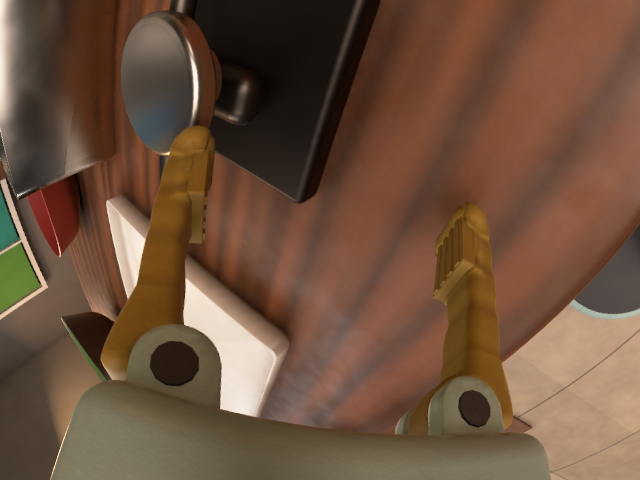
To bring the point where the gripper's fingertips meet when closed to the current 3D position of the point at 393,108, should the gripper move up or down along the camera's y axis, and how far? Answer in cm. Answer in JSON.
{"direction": "up", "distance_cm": 4.3}

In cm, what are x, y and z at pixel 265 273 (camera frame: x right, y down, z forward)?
(-4.4, 2.7, 26.1)

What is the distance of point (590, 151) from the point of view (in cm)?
10.3

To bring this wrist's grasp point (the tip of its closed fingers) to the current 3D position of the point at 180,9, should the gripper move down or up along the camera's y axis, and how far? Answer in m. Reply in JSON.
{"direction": "up", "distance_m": 0.073}

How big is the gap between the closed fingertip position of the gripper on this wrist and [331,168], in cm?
5.2

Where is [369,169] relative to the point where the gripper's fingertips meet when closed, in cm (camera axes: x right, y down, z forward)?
(2.0, -1.7, 3.6)

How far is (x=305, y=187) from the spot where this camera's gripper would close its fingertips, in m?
0.044

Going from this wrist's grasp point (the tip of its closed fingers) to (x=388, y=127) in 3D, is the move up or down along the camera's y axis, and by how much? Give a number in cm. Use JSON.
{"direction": "up", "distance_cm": 3.5}

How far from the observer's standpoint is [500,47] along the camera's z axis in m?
0.106

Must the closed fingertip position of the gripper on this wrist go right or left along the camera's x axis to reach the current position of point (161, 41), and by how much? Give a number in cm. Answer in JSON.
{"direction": "left", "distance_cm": 6.9}

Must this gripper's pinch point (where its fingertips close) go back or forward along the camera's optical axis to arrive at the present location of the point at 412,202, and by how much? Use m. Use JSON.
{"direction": "forward", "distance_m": 0.031}

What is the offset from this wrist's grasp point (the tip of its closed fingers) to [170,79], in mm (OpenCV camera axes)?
(-66, -43, -24)

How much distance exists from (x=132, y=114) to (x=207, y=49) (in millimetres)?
60

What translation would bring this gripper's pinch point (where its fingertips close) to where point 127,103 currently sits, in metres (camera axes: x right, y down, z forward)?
(-0.102, -0.047, 0.001)

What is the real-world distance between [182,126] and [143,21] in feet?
0.175

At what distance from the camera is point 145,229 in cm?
32.2

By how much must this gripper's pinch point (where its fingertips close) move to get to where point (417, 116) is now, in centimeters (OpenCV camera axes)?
(3.9, -3.7, 0.8)

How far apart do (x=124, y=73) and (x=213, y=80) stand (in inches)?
2.37

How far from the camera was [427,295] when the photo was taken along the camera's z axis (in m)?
0.186

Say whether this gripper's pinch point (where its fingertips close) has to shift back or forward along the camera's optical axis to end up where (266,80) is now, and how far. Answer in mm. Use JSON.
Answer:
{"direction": "forward", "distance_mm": 19}
